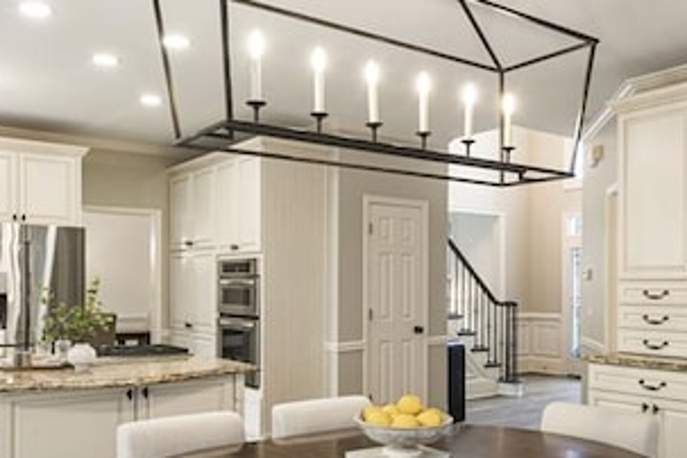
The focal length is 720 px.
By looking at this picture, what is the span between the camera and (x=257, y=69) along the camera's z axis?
6.46ft

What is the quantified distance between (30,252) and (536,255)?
745 centimetres

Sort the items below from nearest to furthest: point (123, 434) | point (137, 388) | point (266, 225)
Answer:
point (123, 434), point (137, 388), point (266, 225)

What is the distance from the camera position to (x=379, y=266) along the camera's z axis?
602cm

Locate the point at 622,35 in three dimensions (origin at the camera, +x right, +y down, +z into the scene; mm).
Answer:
(1455, -998, 3808)

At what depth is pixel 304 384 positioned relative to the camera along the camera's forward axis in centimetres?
570

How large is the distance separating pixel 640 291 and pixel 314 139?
9.49 ft

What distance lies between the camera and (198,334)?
6.37 meters

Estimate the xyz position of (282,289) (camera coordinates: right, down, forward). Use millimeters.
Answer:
(-471, 480, 5610)

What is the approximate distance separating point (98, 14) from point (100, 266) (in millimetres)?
3487

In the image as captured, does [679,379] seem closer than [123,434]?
No

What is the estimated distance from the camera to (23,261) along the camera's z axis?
5696mm

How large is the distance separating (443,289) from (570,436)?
389cm

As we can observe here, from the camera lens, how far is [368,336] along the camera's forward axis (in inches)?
232

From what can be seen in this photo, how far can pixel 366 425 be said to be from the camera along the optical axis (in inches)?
79.0

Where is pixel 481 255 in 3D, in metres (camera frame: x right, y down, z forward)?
(2.11, 0.42, 10.94)

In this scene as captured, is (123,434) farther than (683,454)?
No

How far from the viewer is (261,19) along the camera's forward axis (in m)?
3.68

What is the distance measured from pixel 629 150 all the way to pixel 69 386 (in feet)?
10.9

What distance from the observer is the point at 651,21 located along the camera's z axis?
11.9 ft

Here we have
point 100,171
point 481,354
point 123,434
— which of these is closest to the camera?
point 123,434

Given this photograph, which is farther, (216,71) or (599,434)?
(216,71)

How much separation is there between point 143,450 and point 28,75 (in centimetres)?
322
